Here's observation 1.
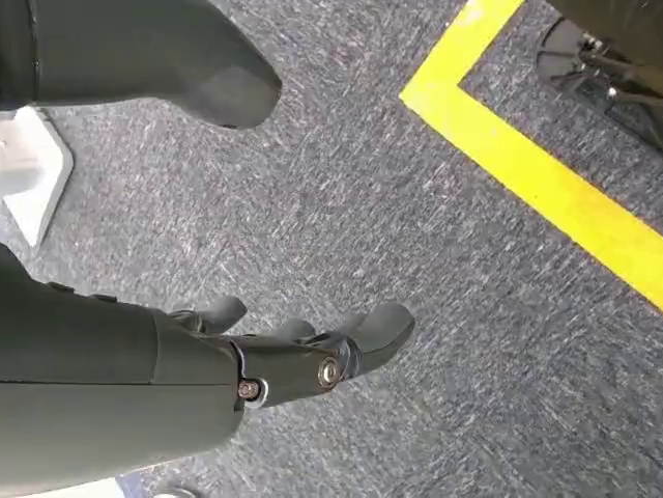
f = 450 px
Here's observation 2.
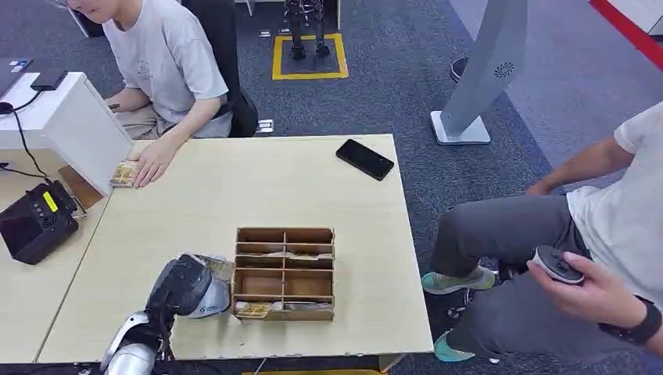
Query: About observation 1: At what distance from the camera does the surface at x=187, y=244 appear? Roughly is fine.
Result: 32 inches
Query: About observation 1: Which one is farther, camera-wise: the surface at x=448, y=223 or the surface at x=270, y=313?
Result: The surface at x=270, y=313
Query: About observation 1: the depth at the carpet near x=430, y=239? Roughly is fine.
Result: 23 inches
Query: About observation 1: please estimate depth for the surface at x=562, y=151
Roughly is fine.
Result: 20 inches
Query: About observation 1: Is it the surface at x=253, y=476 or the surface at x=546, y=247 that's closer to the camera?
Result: The surface at x=546, y=247
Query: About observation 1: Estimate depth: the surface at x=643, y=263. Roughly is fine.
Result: 19 inches
